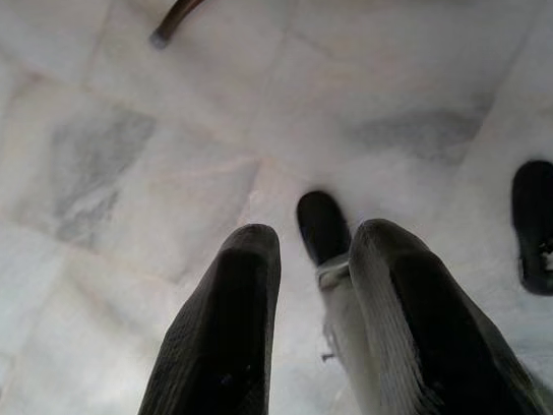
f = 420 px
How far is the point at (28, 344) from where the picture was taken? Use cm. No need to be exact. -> Roughly 74 cm
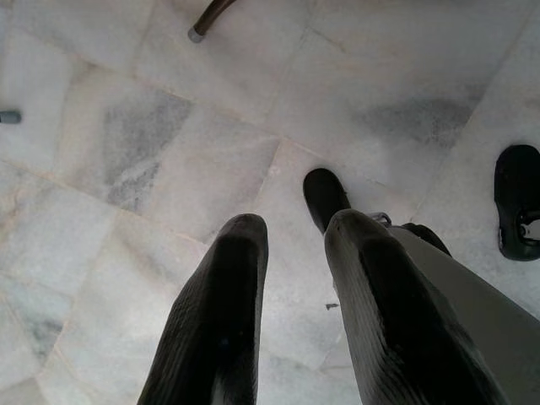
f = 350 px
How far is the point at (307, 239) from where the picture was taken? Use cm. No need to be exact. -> Roughly 66 cm
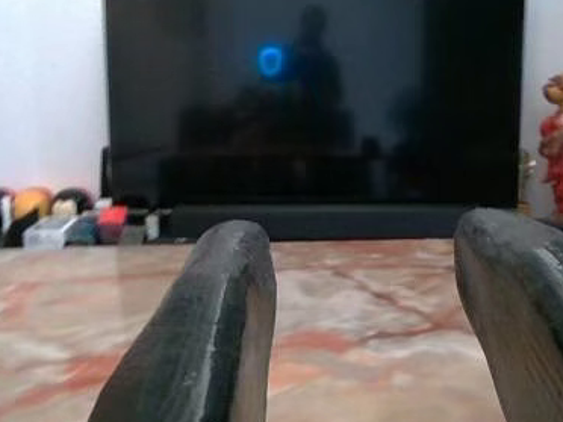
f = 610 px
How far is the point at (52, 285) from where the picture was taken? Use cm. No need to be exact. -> Roughly 74 cm
